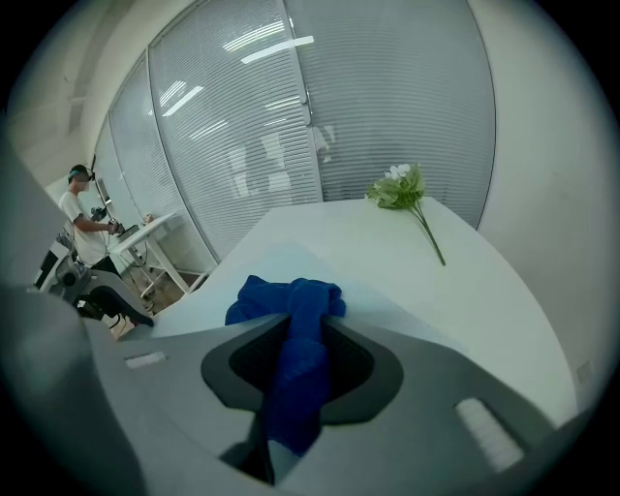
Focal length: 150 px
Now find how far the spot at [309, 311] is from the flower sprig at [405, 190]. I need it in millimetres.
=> About 356 mm apart.
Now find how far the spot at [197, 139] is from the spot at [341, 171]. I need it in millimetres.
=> About 960 mm apart.
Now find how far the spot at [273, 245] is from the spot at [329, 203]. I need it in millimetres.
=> About 251 mm apart.
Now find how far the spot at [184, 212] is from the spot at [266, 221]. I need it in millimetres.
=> About 1183 mm apart.
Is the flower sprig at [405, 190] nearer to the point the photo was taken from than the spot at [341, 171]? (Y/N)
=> Y
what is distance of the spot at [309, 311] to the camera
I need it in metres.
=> 0.105 m.
